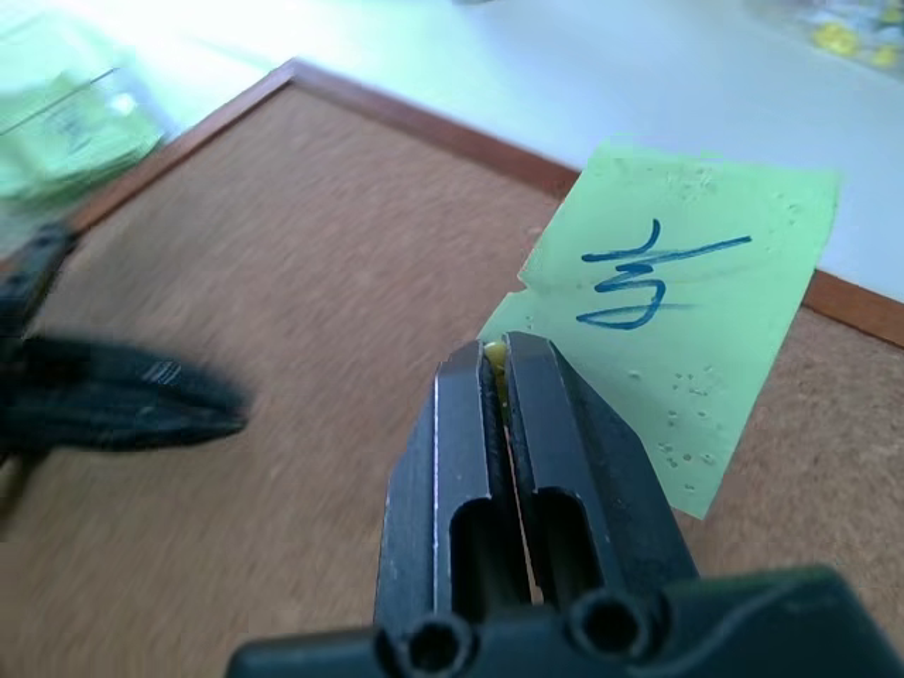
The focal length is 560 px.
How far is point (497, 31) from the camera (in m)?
0.36
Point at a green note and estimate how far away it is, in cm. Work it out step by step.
Pixel: (667, 274)
Opposite edges: (536, 245), (777, 351)
Size in the image = √((777 - 536)² + (351 - 245)²) = 263 px
True size ≈ 5.7 cm
Distance from the camera = focal length × true size / size in the image = 560 × 5.7 / 263 = 12.1 cm
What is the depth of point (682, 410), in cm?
10.4
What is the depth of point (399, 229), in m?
0.25
